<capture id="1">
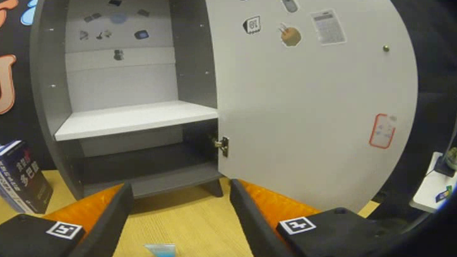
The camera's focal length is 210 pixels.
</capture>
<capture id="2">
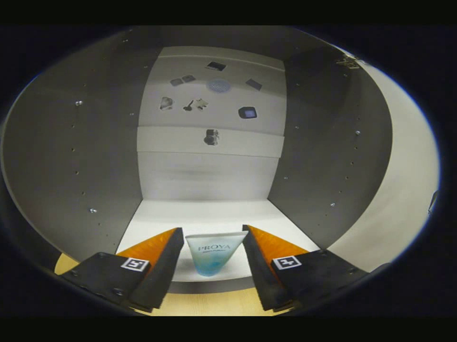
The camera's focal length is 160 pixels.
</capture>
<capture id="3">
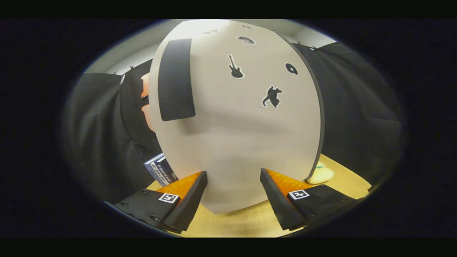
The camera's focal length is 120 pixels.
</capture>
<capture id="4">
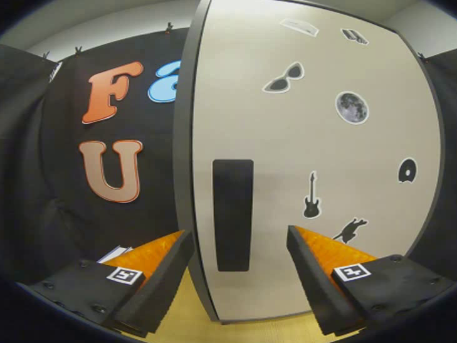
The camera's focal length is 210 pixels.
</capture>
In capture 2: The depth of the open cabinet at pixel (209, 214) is 36.5 cm.
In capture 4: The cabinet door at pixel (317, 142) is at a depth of 19.7 cm.
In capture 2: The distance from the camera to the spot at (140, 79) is 24.6 cm.
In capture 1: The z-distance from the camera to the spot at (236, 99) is 45.5 cm.
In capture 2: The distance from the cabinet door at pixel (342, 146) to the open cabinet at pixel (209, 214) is 34.0 cm.
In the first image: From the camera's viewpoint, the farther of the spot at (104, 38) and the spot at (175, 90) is the spot at (175, 90).
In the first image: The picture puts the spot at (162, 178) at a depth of 56.9 cm.
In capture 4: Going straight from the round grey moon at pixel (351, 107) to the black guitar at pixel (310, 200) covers 13.0 cm.
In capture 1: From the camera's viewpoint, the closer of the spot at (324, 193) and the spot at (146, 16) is the spot at (324, 193).
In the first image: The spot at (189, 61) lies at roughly 60.4 cm from the camera.
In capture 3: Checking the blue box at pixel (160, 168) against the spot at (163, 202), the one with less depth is the spot at (163, 202).
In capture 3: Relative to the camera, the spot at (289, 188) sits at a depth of 9.0 cm.
